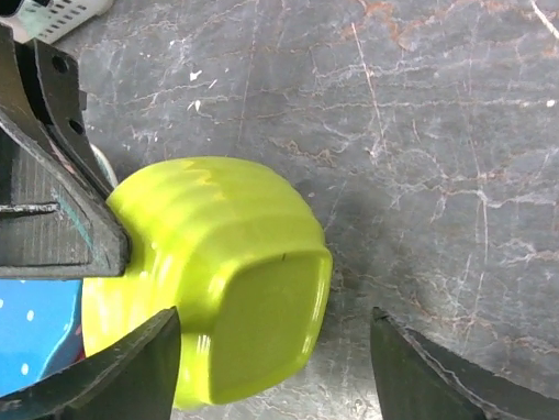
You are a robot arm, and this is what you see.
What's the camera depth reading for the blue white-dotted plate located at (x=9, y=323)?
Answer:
348 mm
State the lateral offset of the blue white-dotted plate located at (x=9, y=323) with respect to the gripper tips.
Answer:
left: 198 mm
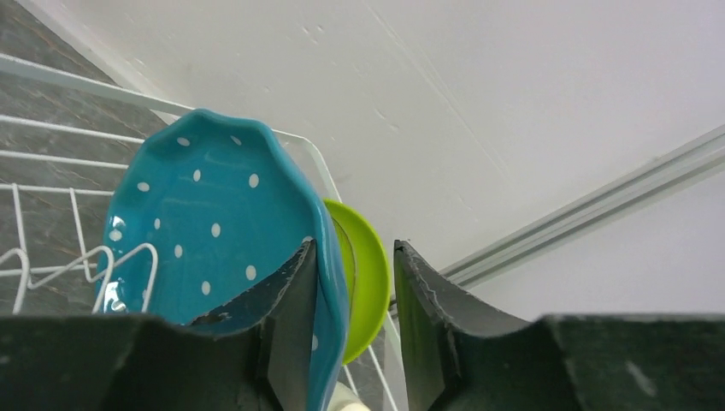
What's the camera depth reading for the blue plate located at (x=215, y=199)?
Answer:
203 mm
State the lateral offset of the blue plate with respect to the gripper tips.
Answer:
left: 79 mm
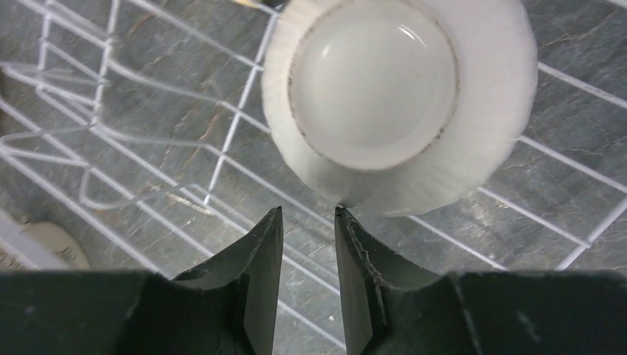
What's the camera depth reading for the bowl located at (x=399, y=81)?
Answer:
119 mm
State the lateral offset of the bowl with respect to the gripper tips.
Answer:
right: 34 mm
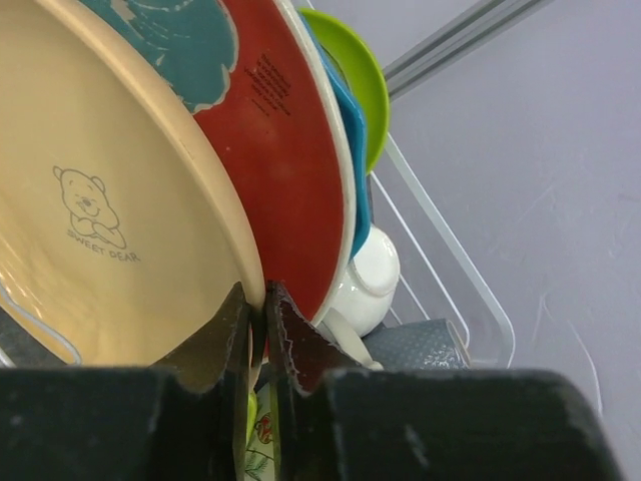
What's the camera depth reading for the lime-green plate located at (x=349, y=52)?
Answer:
294 mm
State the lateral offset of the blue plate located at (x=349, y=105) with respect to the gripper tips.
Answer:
right: 34 mm
